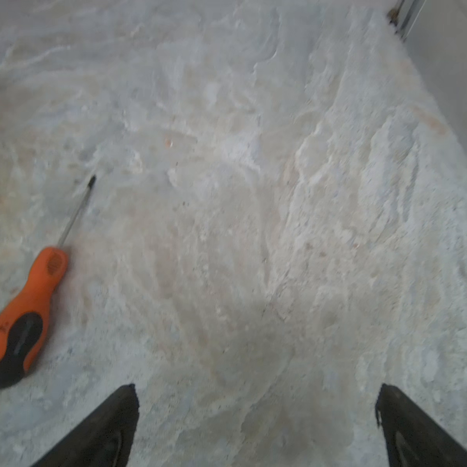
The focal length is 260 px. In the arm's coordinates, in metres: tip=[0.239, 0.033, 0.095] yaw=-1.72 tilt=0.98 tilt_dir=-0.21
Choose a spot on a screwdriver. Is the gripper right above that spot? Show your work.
Screwdriver: at (16, 336)
Spot straight below the gripper: (243, 400)
Offset right in the image ≈ -0.132 m
Offset up in the image ≈ 0.032 m
Image right, in the arm's axes = (cos(yaw), sin(yaw)) = (cos(-1.72), sin(-1.72)) = (-0.149, -0.989)
Image up, in the arm's axes = (-sin(yaw), cos(yaw)) = (0.989, -0.149)
Move = offset right * image right + offset up * image up = -0.132 * (-0.149, -0.989) + 0.032 * (0.989, -0.149) = (0.051, 0.126) m
New position = tip + move = (0.239, 0.033) + (0.051, 0.126) = (0.290, 0.159) m
Length of the move = sqrt(0.051^2 + 0.126^2) = 0.136 m
Lined up (within 0.02 m)? 0.136 >= 0.02, so no
